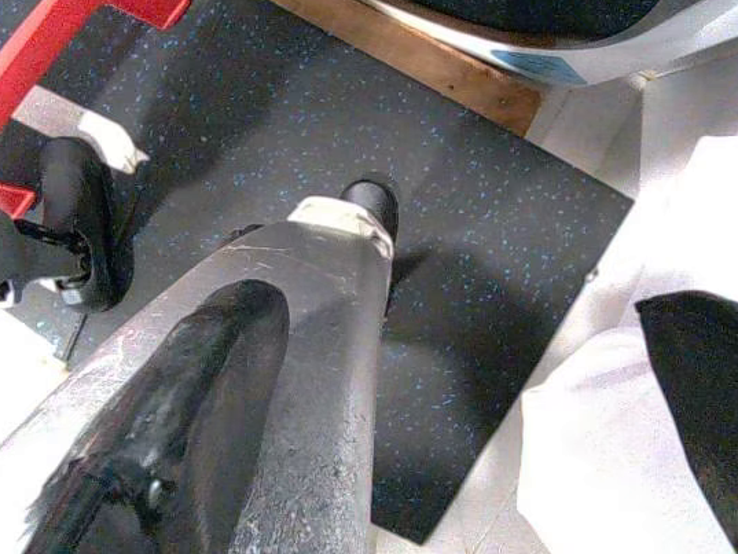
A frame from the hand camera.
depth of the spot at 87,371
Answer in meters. 0.112
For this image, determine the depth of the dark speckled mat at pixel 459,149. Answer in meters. 0.591
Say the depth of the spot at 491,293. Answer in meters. 0.620
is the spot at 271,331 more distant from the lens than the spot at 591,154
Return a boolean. false
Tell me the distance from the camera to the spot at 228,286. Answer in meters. 0.094
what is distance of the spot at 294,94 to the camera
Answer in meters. 0.588
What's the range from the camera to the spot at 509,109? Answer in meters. 0.631
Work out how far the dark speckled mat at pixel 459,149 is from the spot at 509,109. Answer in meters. 0.094
